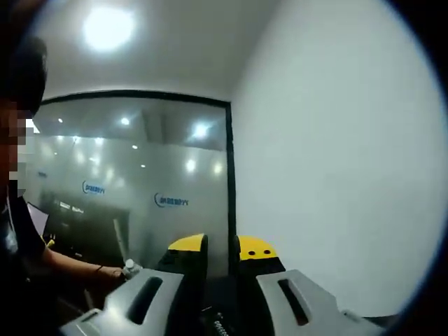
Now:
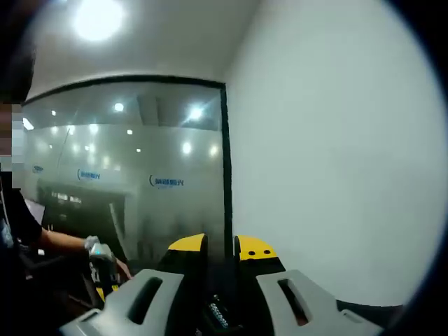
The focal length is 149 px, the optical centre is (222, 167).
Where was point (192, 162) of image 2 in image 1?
[197, 182]
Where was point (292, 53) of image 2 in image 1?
[297, 74]
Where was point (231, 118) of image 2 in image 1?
[236, 138]
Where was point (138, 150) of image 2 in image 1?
[143, 166]
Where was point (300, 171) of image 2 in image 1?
[305, 194]
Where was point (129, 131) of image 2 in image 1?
[134, 147]
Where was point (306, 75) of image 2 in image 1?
[311, 98]
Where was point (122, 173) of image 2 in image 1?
[126, 189]
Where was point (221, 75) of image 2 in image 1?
[226, 94]
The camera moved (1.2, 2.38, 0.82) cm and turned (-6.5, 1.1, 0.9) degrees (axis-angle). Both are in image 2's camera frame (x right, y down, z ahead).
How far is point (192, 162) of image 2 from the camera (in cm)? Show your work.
Same point in image 1: (197, 182)
Lens distortion: small
Without the rotation = (197, 182) rotated by (6.5, -1.1, -0.9) degrees = (194, 165)
Disparity in y = 165 - 162 = 3 px, too small to triangulate
Depth by eye ≈ 107.1 cm
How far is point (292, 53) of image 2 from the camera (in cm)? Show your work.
Same point in image 1: (297, 74)
Lens distortion: too large to triangulate
Depth by eye ≈ 45.3 cm
